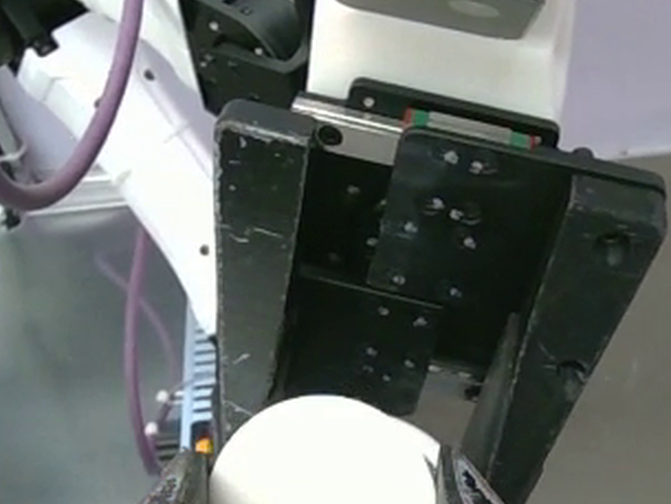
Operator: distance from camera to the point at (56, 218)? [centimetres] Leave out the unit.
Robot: 81.0
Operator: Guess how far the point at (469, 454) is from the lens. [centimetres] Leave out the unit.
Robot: 22.1
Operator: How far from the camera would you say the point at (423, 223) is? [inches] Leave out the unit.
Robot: 8.2
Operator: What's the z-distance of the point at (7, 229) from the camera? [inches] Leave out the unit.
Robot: 31.7
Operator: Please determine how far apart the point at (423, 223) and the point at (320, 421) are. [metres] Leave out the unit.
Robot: 0.079
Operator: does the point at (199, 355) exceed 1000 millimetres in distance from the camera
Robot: No
